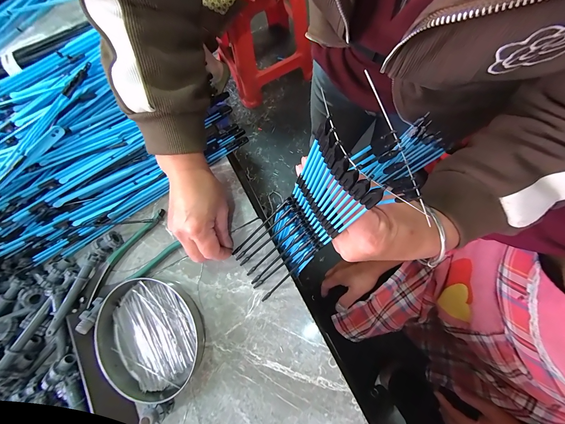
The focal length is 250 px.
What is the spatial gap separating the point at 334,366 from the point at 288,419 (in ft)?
0.247

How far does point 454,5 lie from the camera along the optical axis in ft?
0.413

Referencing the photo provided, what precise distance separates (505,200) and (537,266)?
6.73 inches

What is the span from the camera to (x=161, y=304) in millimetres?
304

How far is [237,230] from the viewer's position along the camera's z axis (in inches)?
12.71

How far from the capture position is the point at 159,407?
0.263 m

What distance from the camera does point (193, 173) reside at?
0.260 m

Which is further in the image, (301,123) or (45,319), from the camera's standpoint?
(301,123)

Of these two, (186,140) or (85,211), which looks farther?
(85,211)

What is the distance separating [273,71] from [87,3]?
3.529 ft

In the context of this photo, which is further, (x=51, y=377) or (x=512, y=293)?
(x=512, y=293)

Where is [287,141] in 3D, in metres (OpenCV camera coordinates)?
(0.023, -0.351, 1.222)

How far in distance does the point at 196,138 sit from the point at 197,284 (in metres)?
0.179

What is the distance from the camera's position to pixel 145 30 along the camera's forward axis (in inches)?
8.01

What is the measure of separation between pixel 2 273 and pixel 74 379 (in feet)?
0.582

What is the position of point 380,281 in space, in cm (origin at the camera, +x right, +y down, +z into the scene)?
(18.2, 12.9, 45.4)

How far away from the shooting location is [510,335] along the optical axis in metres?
0.345

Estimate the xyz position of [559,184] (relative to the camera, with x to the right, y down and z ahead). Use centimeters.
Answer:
(23.4, -2.3, 20.7)

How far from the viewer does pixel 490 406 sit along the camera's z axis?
40.5cm

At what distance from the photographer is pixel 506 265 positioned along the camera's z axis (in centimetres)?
34.1

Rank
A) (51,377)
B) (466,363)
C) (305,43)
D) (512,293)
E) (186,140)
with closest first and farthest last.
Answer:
(186,140), (51,377), (512,293), (466,363), (305,43)

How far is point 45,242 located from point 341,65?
0.456m

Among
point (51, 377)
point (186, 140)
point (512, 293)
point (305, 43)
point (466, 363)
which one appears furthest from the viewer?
point (305, 43)
